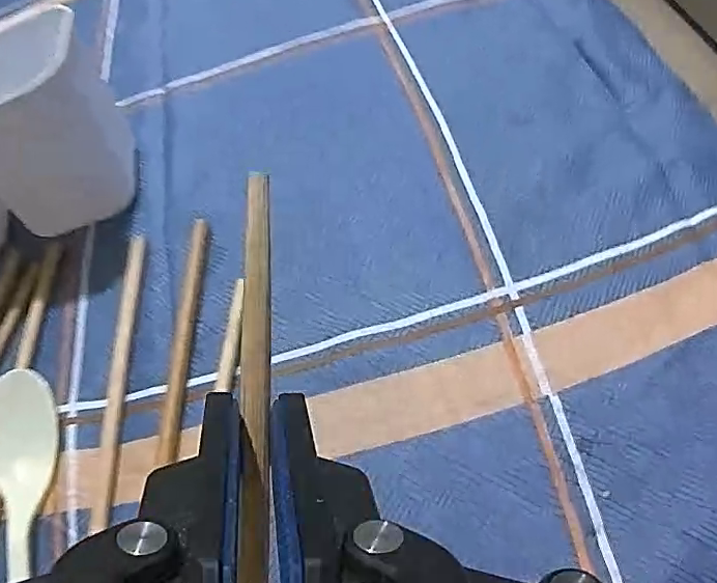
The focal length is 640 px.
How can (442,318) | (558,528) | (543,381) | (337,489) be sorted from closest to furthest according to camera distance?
(337,489) < (558,528) < (543,381) < (442,318)

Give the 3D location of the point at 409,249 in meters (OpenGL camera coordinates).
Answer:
(0.021, 0.017, -0.263)

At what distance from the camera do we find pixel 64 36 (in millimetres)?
243

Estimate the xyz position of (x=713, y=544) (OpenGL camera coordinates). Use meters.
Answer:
(0.120, -0.083, -0.175)

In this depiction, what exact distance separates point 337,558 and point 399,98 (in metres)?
0.271

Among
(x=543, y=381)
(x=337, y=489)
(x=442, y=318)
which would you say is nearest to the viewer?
(x=337, y=489)

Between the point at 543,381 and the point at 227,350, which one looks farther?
the point at 227,350

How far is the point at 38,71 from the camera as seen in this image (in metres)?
0.277

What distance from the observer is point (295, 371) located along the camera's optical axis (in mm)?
241

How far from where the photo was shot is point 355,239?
271 millimetres

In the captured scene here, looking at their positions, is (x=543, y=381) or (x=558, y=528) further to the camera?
(x=543, y=381)

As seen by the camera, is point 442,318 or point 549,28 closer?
point 442,318

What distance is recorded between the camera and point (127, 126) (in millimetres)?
316

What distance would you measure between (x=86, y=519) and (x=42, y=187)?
6.20 inches

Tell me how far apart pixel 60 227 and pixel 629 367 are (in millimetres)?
272

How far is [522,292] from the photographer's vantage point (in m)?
0.242

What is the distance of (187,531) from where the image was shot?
0.275 ft

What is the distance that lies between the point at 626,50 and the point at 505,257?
0.498 feet

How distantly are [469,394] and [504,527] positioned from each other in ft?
0.164

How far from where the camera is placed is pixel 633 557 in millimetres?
180

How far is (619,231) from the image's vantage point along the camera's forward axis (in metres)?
0.247

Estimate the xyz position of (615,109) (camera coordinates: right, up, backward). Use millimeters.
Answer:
(128, 84, -283)

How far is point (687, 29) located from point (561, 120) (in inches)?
60.34
